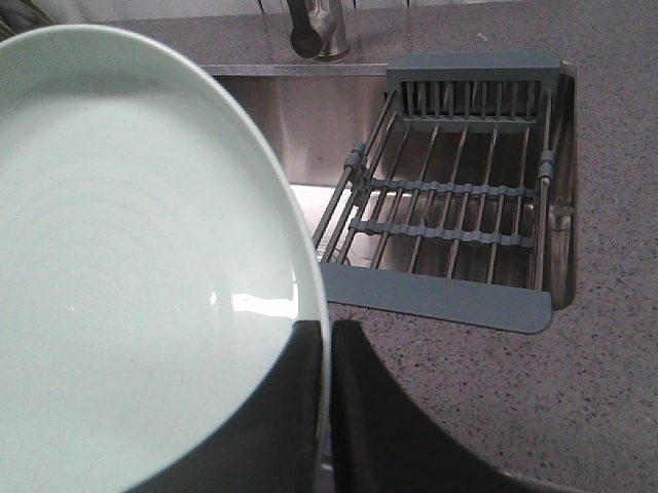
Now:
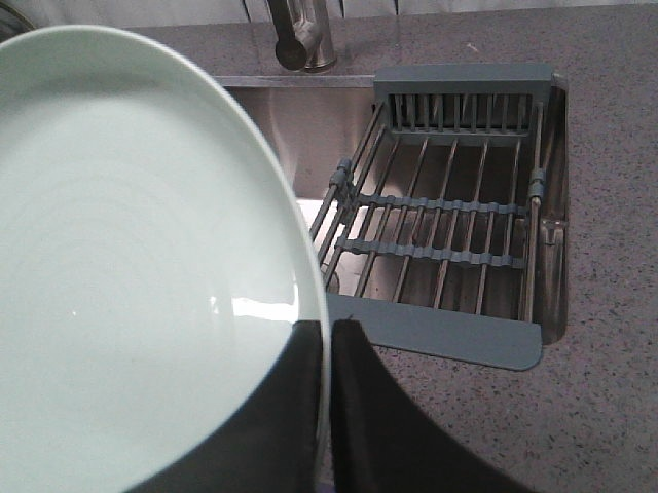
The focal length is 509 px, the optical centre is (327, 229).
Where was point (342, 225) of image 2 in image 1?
[356, 207]
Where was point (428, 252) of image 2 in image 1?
[439, 232]
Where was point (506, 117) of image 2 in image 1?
[515, 104]
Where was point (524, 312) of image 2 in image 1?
[534, 283]
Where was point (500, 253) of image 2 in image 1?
[509, 232]
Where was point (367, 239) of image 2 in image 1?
[380, 221]
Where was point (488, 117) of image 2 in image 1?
[498, 104]
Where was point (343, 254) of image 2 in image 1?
[357, 234]
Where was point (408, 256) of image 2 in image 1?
[420, 236]
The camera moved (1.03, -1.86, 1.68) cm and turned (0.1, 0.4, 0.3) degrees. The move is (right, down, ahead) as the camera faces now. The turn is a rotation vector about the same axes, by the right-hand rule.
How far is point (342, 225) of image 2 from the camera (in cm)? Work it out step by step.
Same point in image 1: (356, 207)
Lens distortion: small
With the camera's turn undone = (356, 207) rotated by (-0.1, -0.4, -0.3) degrees = (352, 208)
Shift in y = 208 - 225 = -17 px
Pixels from centre = 208 - 229 = -21 px
Depth = (focal length · move down - pixels from centre · move ahead) / shift = (509 · (-1.86) - (-21) · 1.68) / (-17) = (-946.74 - (-35.28)) / (-17) = -911.46 / (-17) = 53.6 cm
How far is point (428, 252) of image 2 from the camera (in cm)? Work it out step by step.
Same point in image 1: (439, 232)
Lens distortion: small
With the camera's turn undone = (439, 232) rotated by (-0.1, -0.4, -0.3) degrees = (435, 232)
Shift in y = 232 - 252 = -20 px
Pixels from centre = 232 - 229 = 3 px
Depth = (focal length · move down - pixels from centre · move ahead) / shift = (509 · (-1.86) - 3 · 1.68) / (-20) = (-946.74 - 5.04) / (-20) = -951.78 / (-20) = 47.6 cm
